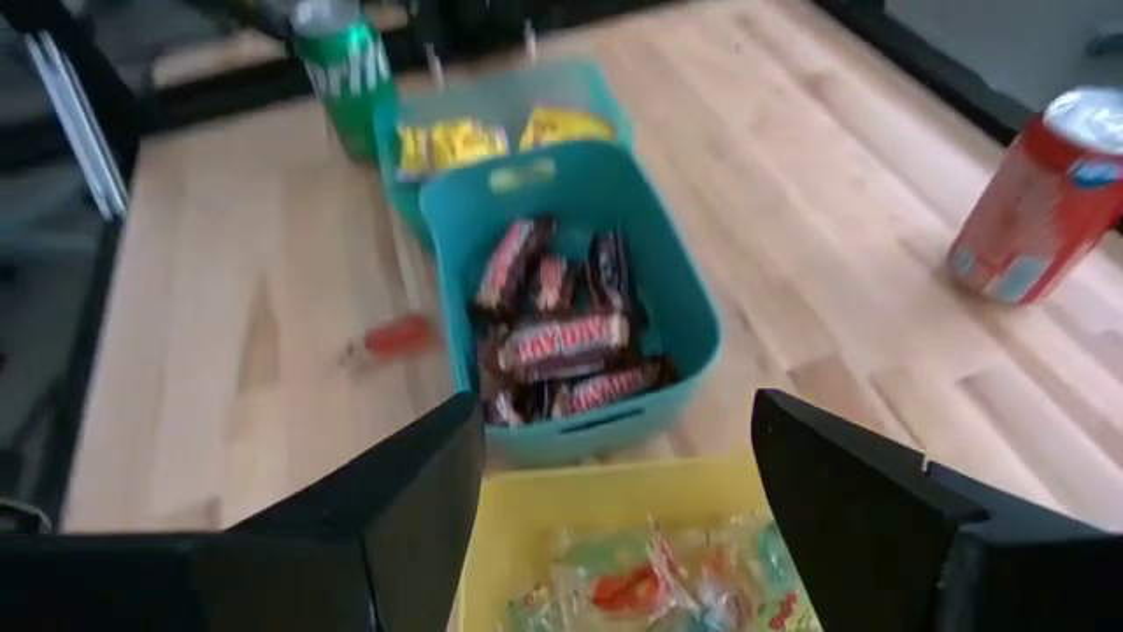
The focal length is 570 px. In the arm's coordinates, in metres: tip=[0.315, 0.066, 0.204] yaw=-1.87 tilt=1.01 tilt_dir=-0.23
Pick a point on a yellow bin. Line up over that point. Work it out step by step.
Yellow bin: at (692, 490)
Where the gripper would land: (640, 613)
Gap right in the image: about 0.028 m
Gap up in the image: about 0.051 m
Image right, in the arm's axes = (cos(yaw), sin(yaw)) = (cos(-1.87), sin(-1.87)) = (-0.295, -0.956)
Image up, in the arm's axes = (-sin(yaw), cos(yaw)) = (0.956, -0.295)
Move = gap right * image right + gap up * image up = 0.028 * (-0.295, -0.956) + 0.051 * (0.956, -0.295) = (0.040, -0.042) m
Target = tip + move = (0.315, 0.066) + (0.040, -0.042) = (0.355, 0.024) m
Distance to move = sqrt(0.040^2 + (-0.042)^2) = 0.058 m
Lined up already (within 0.02 m)? 0.058 >= 0.02, so no
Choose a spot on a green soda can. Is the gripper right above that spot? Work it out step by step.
Green soda can: at (337, 41)
Where the gripper would land: (640, 613)
Gap right in the image: about -0.204 m
Gap up in the image: about 0.377 m
Image right, in the arm's axes = (cos(yaw), sin(yaw)) = (cos(-1.87), sin(-1.87)) = (-0.295, -0.956)
Image up, in the arm's axes = (-sin(yaw), cos(yaw)) = (0.956, -0.295)
Move = gap right * image right + gap up * image up = -0.204 * (-0.295, -0.956) + 0.377 * (0.956, -0.295) = (0.421, 0.084) m
Target = tip + move = (0.315, 0.066) + (0.421, 0.084) = (0.736, 0.150) m
Distance to move = sqrt(0.421^2 + 0.084^2) = 0.429 m
Lined up (within 0.02 m)? 0.429 >= 0.02, so no
